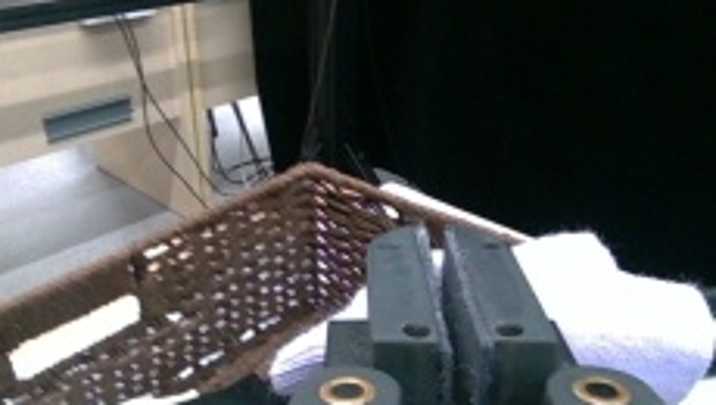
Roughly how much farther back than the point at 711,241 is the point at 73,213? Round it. 78 centimeters.
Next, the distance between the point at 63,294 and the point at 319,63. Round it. 132 centimeters.
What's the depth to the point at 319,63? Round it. 163 centimeters.
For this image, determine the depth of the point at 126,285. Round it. 40 centimeters.
